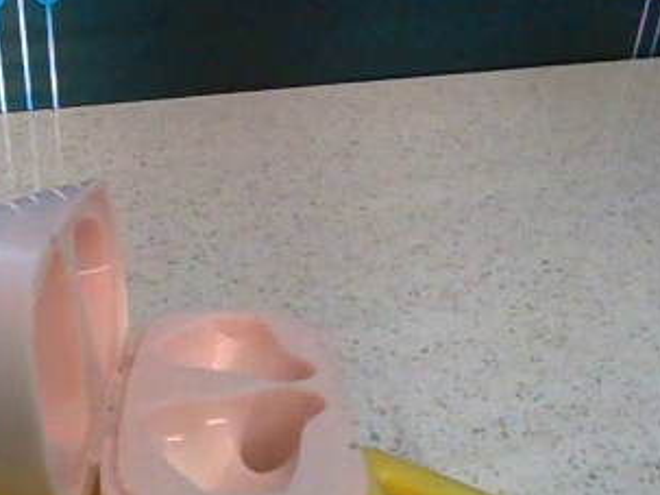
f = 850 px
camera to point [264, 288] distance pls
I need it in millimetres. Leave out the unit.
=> 437
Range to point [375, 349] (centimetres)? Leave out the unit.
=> 40.8
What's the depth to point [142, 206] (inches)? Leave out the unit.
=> 19.4
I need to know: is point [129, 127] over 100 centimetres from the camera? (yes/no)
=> no
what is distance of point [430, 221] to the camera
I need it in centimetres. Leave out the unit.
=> 50.9
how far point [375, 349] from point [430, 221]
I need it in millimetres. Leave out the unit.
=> 125
